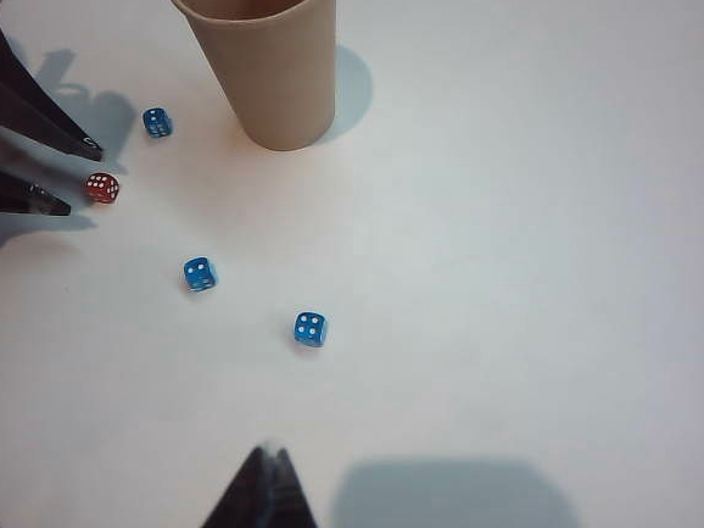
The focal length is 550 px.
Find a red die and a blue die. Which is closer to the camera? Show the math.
Red die: pixel (101, 185), depth ≈ 28.3 cm
Blue die: pixel (309, 323), depth ≈ 23.4 cm
Depths: 23.4 < 28.3
Closer: blue die
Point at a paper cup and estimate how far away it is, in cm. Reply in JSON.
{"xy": [256, 3], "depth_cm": 27.5}
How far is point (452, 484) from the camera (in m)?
0.210
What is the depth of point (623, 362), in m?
0.224
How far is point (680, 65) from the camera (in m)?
0.293
